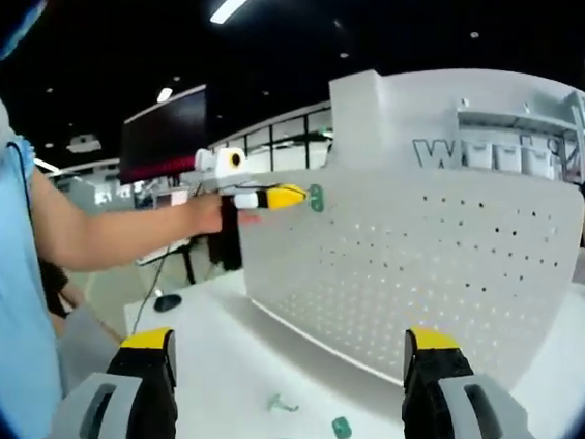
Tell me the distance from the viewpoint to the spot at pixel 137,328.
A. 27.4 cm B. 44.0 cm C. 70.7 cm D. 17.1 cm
B.

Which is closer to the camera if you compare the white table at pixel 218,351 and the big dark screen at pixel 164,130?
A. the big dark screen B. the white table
B.

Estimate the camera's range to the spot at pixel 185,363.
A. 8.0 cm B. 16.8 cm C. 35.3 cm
C.

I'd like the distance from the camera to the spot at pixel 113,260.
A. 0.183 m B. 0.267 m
B.

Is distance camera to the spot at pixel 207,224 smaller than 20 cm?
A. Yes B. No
B.

